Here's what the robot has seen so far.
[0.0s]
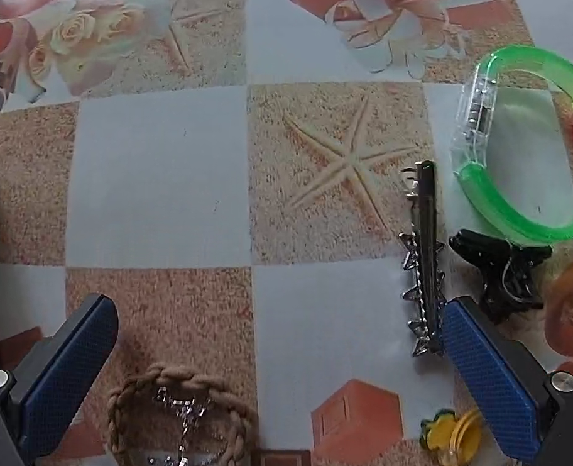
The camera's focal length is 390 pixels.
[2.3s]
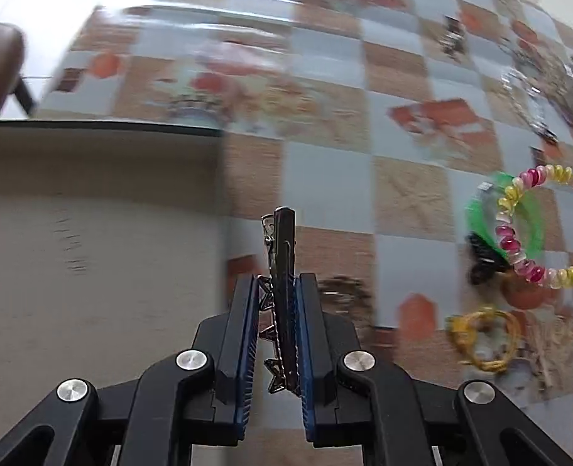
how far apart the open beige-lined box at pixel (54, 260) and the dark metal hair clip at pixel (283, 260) 162 millimetres
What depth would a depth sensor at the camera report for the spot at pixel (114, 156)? 232 millimetres
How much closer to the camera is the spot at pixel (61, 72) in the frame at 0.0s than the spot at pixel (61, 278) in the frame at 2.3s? 75 millimetres
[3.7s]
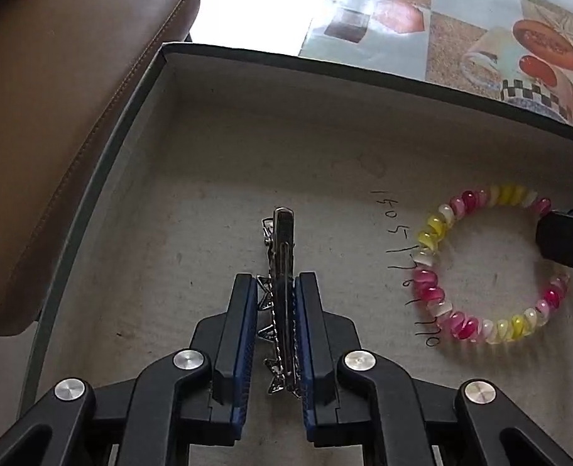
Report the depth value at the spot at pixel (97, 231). 117 millimetres
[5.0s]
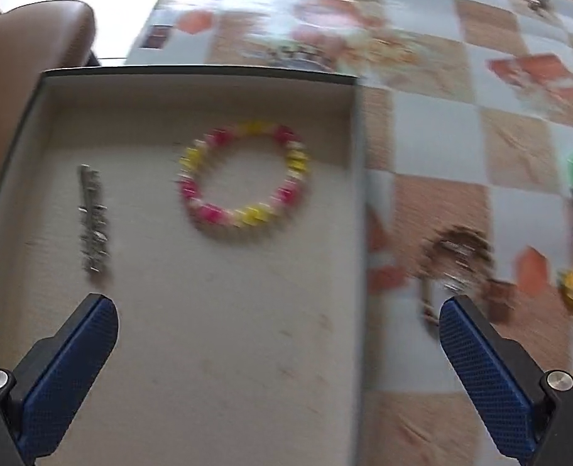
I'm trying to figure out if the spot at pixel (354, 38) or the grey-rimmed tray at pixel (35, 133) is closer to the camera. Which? The grey-rimmed tray at pixel (35, 133)
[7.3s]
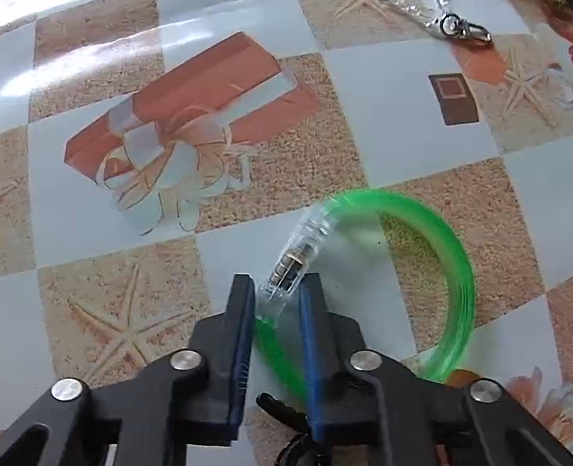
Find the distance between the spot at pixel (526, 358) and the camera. 135 millimetres
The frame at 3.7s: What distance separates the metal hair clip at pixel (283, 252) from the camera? 128 millimetres
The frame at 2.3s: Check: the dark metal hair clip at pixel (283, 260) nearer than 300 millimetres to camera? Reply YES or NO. YES
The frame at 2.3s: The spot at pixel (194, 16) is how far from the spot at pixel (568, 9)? 839 millimetres
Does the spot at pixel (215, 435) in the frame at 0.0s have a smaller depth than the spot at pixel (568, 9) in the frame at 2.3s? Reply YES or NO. YES
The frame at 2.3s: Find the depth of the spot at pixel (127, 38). 282 millimetres
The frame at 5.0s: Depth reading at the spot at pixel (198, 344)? 193 millimetres
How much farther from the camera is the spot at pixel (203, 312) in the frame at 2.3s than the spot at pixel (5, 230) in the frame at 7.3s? 90 millimetres
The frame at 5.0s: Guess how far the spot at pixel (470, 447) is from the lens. 181 millimetres
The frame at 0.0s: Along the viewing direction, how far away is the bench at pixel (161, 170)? 127 millimetres
